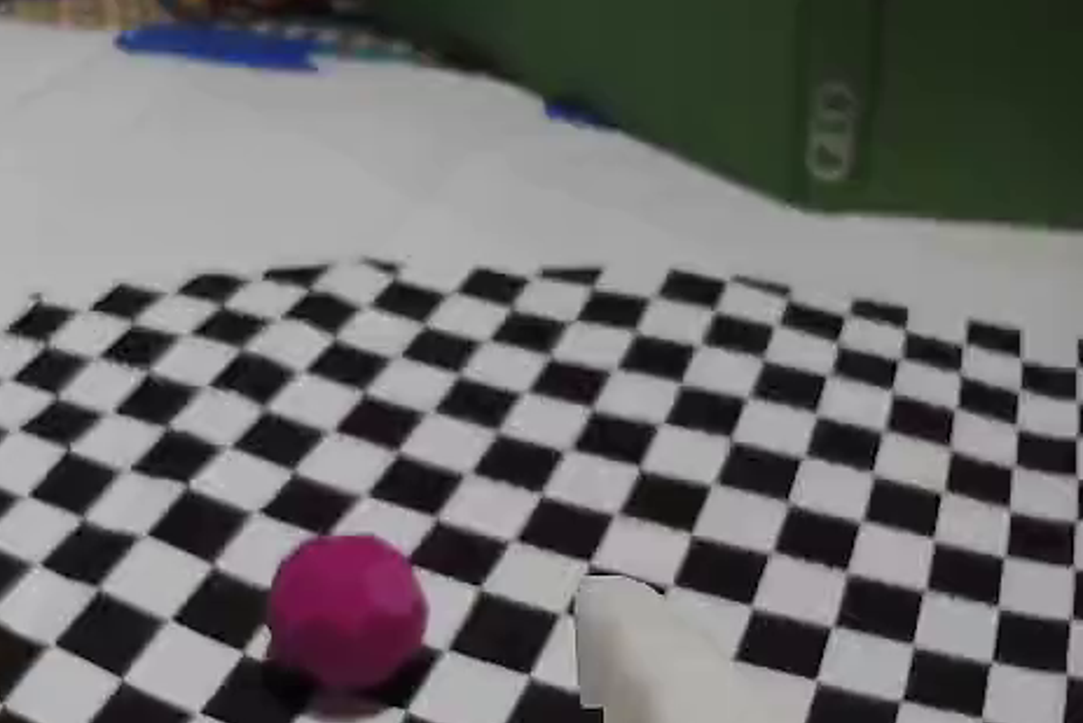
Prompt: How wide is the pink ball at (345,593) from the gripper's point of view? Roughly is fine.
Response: 3 centimetres

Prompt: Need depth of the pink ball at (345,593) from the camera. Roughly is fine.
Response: 25 centimetres

